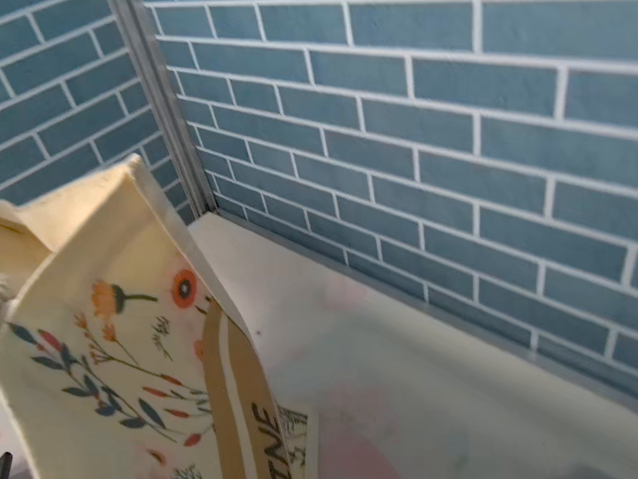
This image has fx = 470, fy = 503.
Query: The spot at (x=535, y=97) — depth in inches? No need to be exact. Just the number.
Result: 14
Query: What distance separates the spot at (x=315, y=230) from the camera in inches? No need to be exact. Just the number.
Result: 26
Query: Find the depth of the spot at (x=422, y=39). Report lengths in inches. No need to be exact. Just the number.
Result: 16
